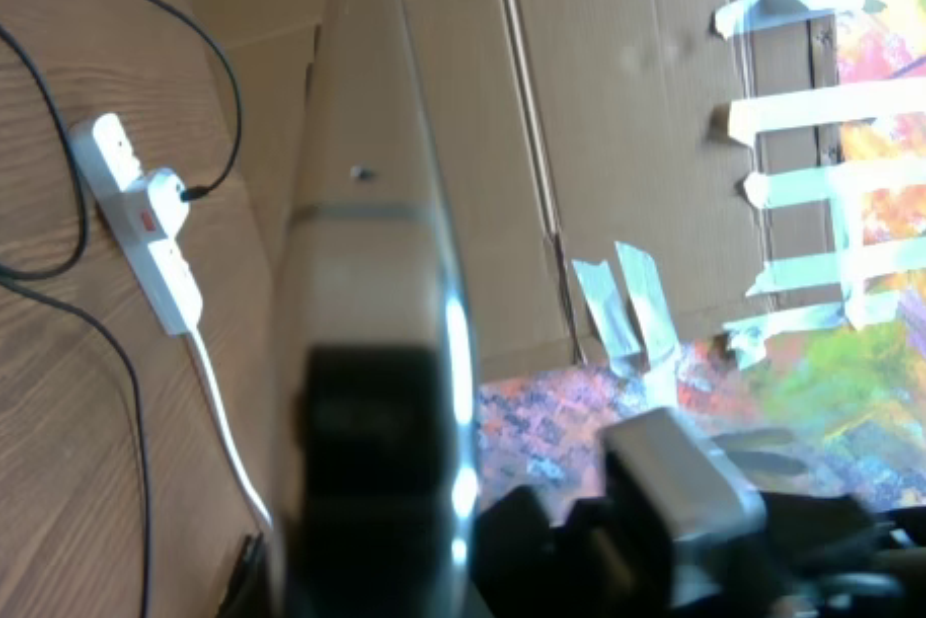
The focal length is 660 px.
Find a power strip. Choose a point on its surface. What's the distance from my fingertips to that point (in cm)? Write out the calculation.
Where the fingertips would meet: at (365, 516), depth ≈ 9.5 cm
Power strip: at (138, 197), depth ≈ 53.2 cm
Forward = object depth − fingertip depth = 53.2 − 9.5 = 43.7 cm
Right of the fingertips ≈ -18.8 cm
Down from the fingertips ≈ -10.3 cm
Straight-line distance = √(forward² + right² + down²) = √(43.7² + (-18.8)² + (-10.3)²) = 48.7 cm
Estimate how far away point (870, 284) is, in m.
1.024
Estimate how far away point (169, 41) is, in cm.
81.0
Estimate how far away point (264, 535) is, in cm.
73.2
